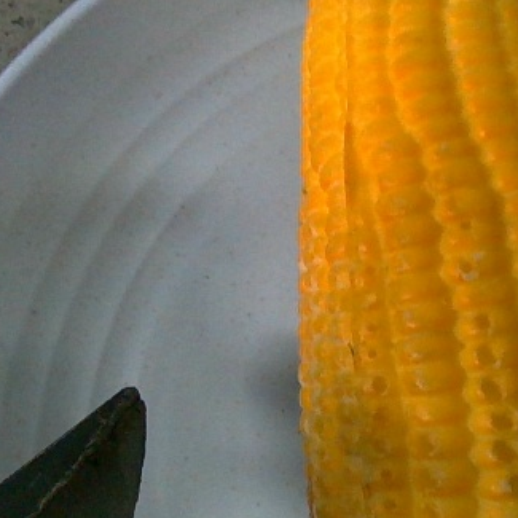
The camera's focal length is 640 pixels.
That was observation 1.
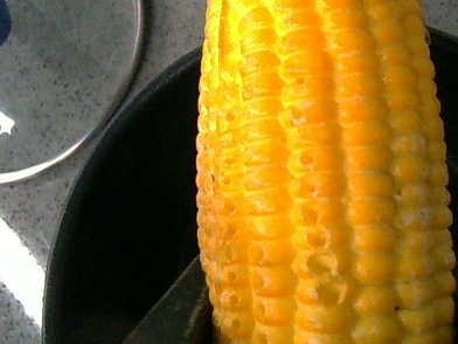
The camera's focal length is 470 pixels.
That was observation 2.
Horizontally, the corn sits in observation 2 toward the right.
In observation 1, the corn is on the right.
